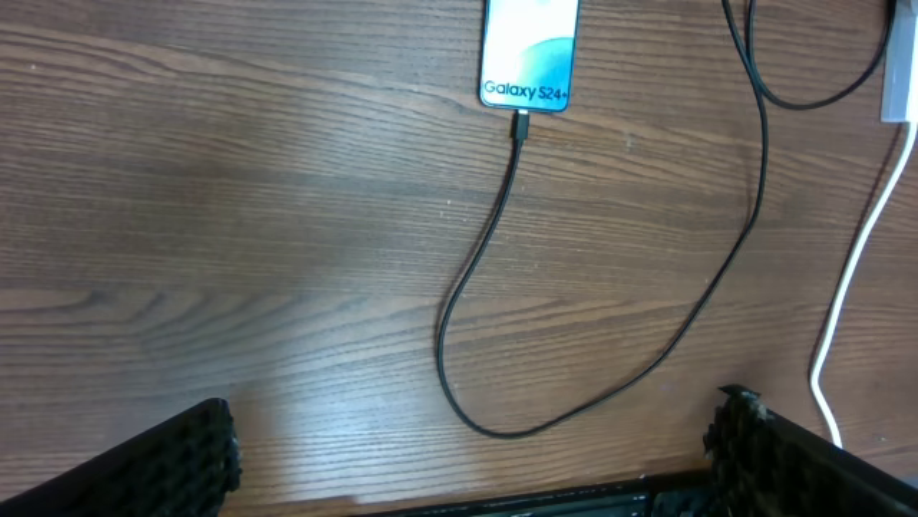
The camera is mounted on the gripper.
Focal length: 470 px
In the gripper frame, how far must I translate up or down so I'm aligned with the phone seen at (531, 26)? up 0.076 m
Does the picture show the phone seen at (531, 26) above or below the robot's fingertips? above
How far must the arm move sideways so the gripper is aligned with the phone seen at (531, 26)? right 0.054 m
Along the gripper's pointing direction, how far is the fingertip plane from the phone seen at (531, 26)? 0.322 m
